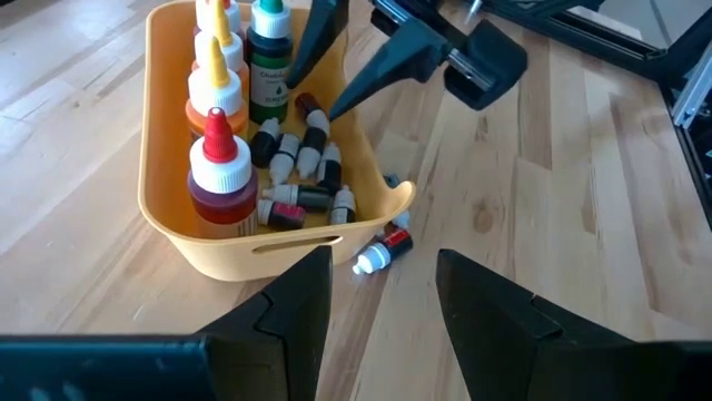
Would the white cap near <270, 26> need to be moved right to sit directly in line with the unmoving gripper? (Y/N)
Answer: Y
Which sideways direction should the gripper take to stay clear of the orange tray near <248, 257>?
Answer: right
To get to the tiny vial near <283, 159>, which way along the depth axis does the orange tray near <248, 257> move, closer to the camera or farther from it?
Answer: farther
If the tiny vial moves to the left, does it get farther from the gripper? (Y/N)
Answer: Y
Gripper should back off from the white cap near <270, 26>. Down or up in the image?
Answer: down
